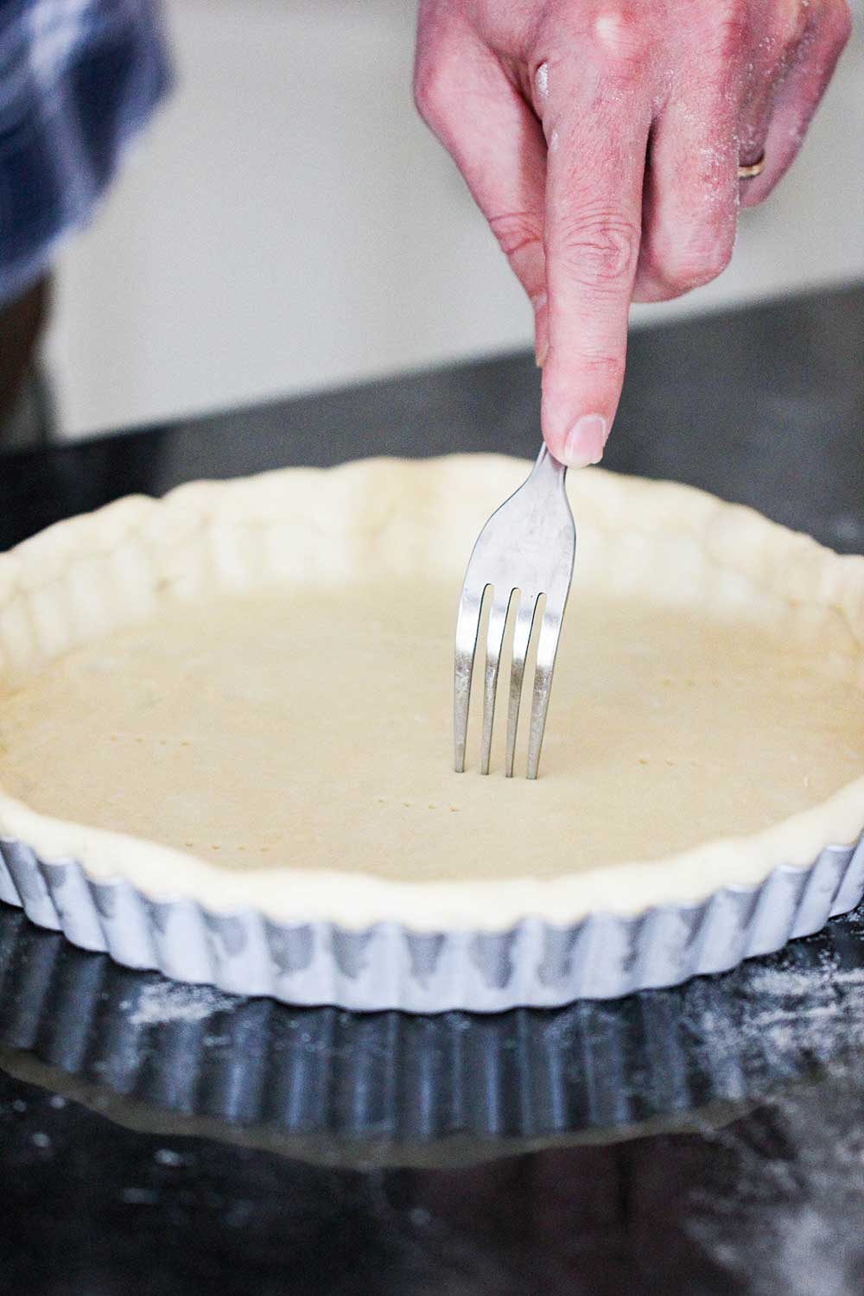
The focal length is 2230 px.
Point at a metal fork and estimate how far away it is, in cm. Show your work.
Position in the image: (518, 580)
Endpoints: (485, 771), (544, 445)
Size in pixels = √((544 − 485)² + (771 − 445)²) = 331 px
Physical size ≈ 7.2 cm
Distance = focal length × physical size / size in pixels = 2230 × 7.2 / 331 = 48.5 cm
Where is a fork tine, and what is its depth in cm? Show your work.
Position in the image: (464, 668)
Endpoints: (456, 771), (470, 590)
Size in pixels = √((470 − 456)² + (771 − 590)²) = 182 px
Physical size ≈ 4.0 cm
Distance = focal length × physical size / size in pixels = 2230 × 4.0 / 182 = 49.0 cm
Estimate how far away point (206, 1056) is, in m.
0.428
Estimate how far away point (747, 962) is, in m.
0.454
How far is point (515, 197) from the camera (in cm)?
51.3
